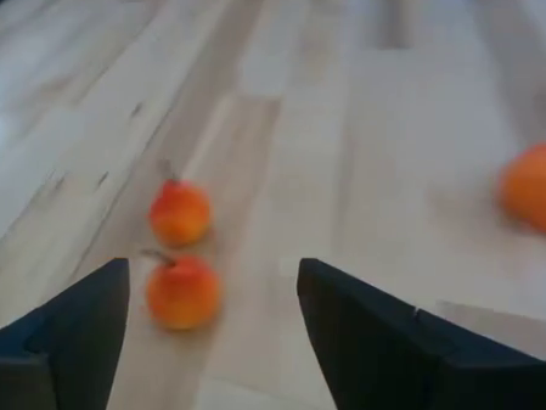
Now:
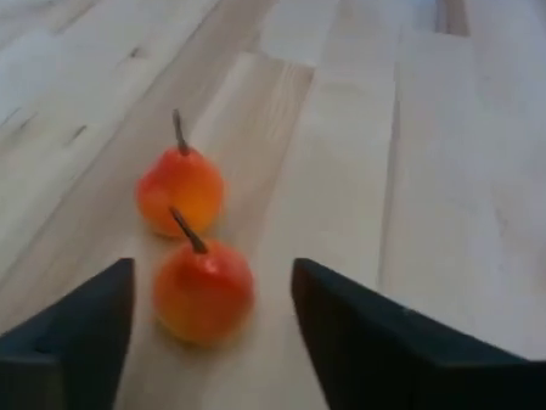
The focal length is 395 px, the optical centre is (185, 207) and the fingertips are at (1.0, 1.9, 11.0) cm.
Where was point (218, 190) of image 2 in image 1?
[205, 207]
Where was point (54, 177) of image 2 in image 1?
[87, 216]
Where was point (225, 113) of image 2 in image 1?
[212, 147]
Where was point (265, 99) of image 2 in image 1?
[243, 130]
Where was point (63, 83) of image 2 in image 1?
[85, 144]
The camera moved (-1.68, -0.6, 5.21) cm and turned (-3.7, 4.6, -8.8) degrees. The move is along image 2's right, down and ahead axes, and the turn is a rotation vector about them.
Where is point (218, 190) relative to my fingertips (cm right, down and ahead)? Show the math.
Same point in image 1: (205, 207)
Lens distortion: small
Corrected for the turn = (205, 207) rotated by (3.7, -4.6, 8.8) degrees = (175, 182)
Shift in x = 175 - 218 = -43 px
Pixels from centre = 175 - 185 = -10 px
Depth = (focal length * move right - pixels from centre * move ahead) / shift = (395 * (-1.68) - (-10) * 5.21) / (-43) = (-663.6 - (-52.1)) / (-43) = -611.5 / (-43) = 14.2 cm
Right of the camera = (x - centre x) * depth / focal length = (218 - 185) * 14.2 / 395 = 1.2 cm
Down from the camera = (y - centre y) * depth / focal length = (190 - 207) * 14.2 / 395 = -0.6 cm
From the fingertips = (right, down, depth) - fingertips = (1.2, -0.6, 14.2) - (1.0, 1.9, 11.0) = (0.2, -2.5, 3.2) cm
Between the fingers? no
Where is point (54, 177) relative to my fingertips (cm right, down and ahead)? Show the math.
Same point in image 1: (87, 216)
Lens distortion: small
Corrected for the turn = (87, 216) rotated by (3.7, -4.6, 8.8) degrees = (54, 173)
Shift in y = 173 - 177 = -4 px, too small to triangulate
Depth by eye ≈ 16.8 cm
Right of the camera = (x - centre x) * depth / focal length = (54 - 185) * 16.8 / 395 = -5.6 cm
Down from the camera = (y - centre y) * depth / focal length = (177 - 207) * 16.8 / 395 = -1.3 cm
From the fingertips = (right, down, depth) - fingertips = (-5.6, -1.3, 16.8) - (1.0, 1.9, 11.0) = (-6.6, -3.2, 5.8) cm
Between the fingers? no
